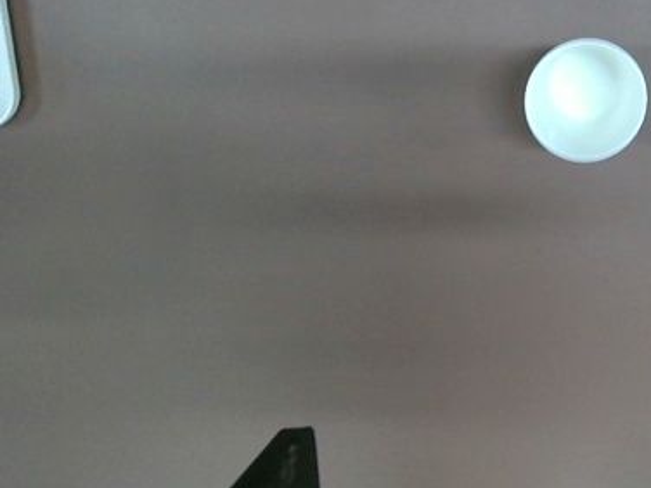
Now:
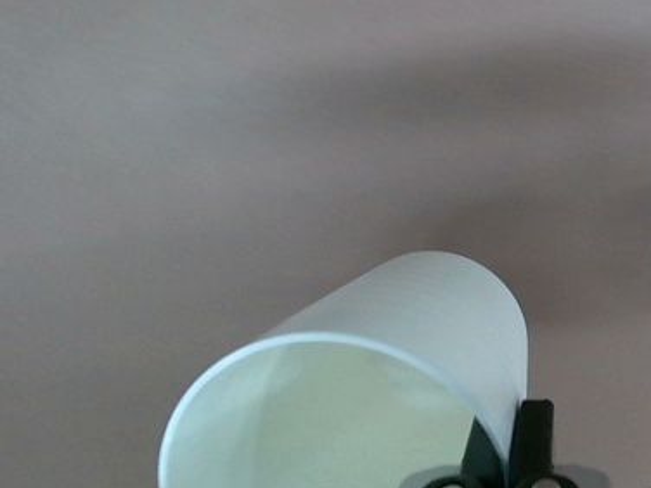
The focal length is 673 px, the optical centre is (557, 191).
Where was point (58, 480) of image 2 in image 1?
[149, 144]
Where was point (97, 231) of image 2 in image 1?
out of view
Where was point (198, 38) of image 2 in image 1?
out of view
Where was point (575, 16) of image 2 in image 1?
out of view
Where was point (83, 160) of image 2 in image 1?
out of view
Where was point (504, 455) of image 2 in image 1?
on the gripper
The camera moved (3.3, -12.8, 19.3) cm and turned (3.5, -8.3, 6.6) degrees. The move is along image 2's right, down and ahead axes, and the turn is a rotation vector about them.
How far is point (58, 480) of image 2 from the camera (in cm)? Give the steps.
Same point in image 1: (149, 144)
Lens distortion: too large to triangulate
Estimated depth: about 36.0 cm
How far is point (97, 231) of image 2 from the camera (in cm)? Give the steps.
Same point in image 1: out of view, so can't triangulate
Estimated depth: about 32.3 cm
